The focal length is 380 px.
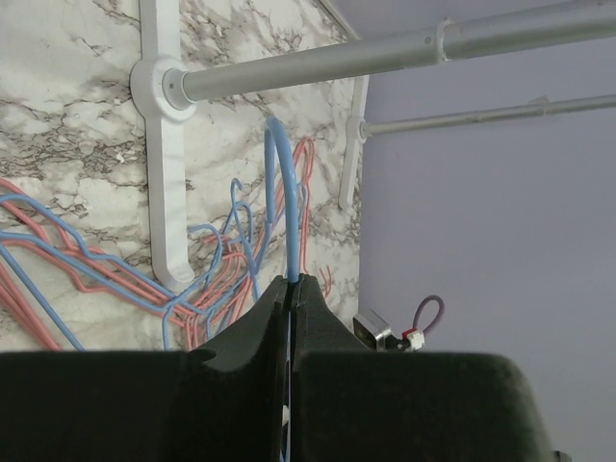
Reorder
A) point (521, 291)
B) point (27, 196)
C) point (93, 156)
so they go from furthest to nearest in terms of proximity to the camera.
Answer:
1. point (521, 291)
2. point (93, 156)
3. point (27, 196)

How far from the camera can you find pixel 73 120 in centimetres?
28.8

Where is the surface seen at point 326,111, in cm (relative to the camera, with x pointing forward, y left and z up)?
(69.9, -2.8, 23.2)

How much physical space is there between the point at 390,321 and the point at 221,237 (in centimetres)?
59.8

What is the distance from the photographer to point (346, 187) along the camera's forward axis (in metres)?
0.774

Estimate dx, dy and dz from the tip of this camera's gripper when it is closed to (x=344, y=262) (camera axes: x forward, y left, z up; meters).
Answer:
(0.669, -0.077, -0.038)

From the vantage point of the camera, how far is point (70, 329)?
0.967 ft

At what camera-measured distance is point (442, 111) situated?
84.2 centimetres

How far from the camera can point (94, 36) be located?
11.74 inches

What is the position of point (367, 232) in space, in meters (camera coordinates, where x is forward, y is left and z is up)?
(0.934, -0.137, 0.009)

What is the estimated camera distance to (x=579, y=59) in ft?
2.365

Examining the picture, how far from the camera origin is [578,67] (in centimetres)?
72.2

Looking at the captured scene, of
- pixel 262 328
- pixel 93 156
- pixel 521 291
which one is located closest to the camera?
pixel 262 328

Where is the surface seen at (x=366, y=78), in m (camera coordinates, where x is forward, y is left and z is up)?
(0.827, -0.120, 0.346)

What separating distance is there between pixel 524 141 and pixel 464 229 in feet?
0.710

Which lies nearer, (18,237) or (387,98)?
(18,237)

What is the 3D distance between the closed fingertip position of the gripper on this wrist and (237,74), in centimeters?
21.8

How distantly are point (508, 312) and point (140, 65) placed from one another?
80.7 cm

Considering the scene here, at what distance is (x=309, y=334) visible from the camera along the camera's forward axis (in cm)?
8.6

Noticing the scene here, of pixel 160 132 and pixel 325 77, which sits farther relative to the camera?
pixel 160 132

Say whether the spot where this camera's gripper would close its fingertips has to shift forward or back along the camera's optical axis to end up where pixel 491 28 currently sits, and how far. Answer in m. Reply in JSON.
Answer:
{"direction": "forward", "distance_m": 0.075}

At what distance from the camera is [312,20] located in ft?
2.065

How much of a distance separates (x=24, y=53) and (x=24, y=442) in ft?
1.048

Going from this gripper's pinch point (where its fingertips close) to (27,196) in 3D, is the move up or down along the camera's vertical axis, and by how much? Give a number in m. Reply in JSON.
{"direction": "up", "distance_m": 0.045}

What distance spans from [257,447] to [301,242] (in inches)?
21.82

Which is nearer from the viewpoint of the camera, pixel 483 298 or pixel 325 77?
pixel 325 77

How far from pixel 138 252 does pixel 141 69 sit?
162 mm
